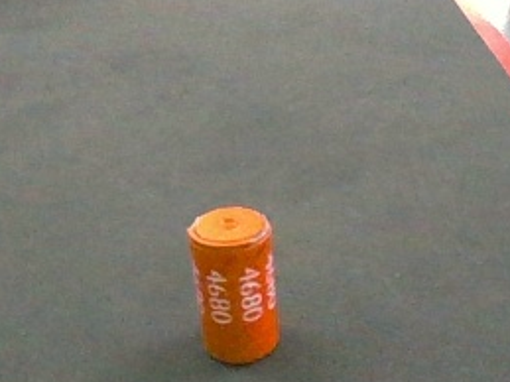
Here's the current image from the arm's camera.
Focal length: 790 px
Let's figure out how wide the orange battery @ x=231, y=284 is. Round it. Approx. 0.04 m
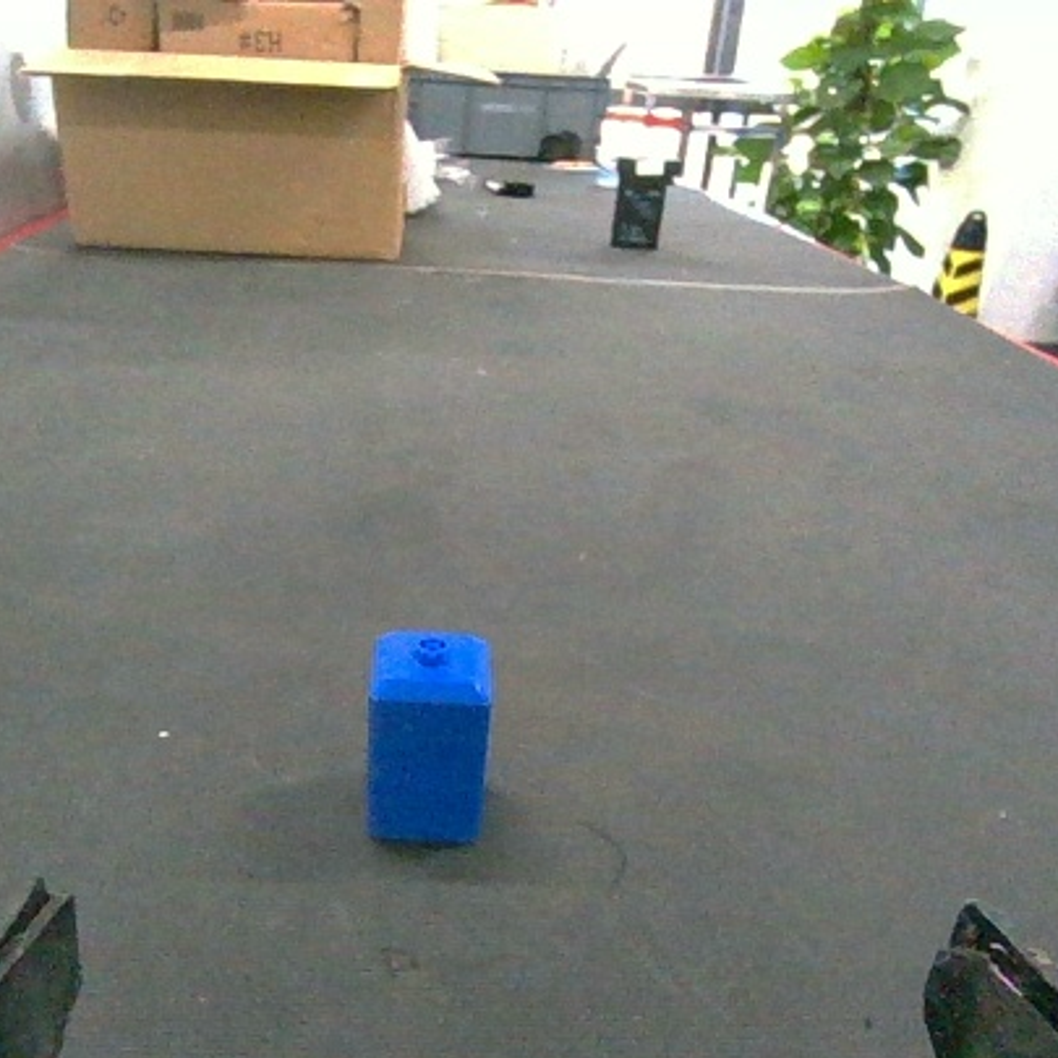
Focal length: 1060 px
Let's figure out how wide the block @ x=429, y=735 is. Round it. Approx. 0.04 m
